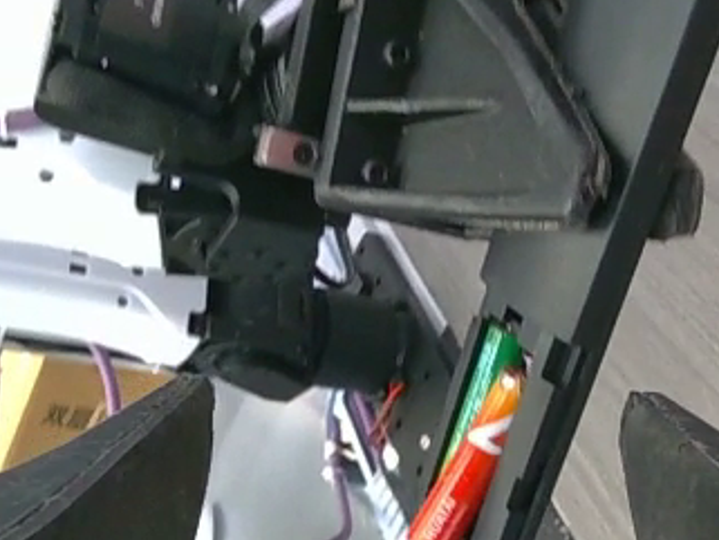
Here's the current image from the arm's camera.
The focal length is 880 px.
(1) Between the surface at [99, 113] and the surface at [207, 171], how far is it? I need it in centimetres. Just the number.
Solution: 5.3
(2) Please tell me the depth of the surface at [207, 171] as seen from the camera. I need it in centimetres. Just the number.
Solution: 32.5
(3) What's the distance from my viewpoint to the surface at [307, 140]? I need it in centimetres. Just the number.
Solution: 22.0
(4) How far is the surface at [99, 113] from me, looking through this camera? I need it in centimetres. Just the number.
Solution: 27.9
